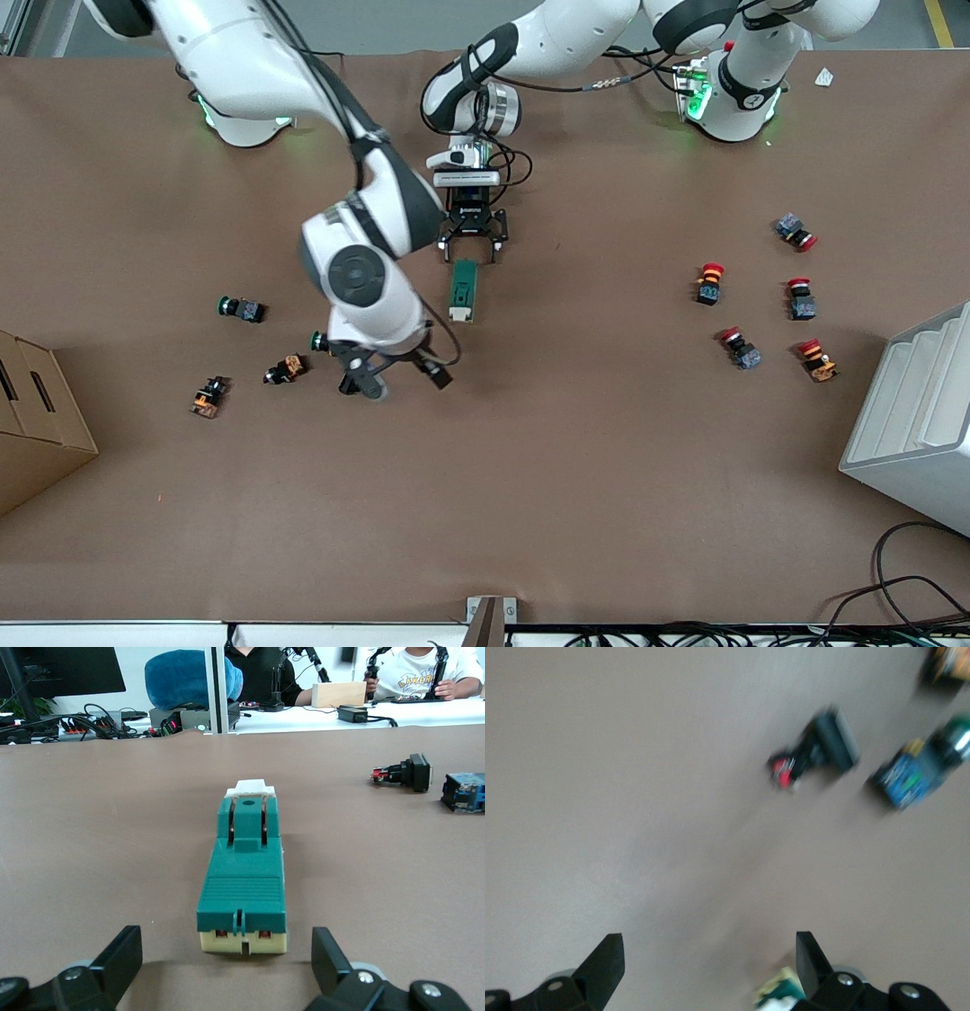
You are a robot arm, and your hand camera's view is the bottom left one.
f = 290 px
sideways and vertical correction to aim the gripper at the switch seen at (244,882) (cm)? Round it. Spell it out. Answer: one centimetre to the right; four centimetres up
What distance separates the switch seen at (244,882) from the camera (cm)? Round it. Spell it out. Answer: sixteen centimetres
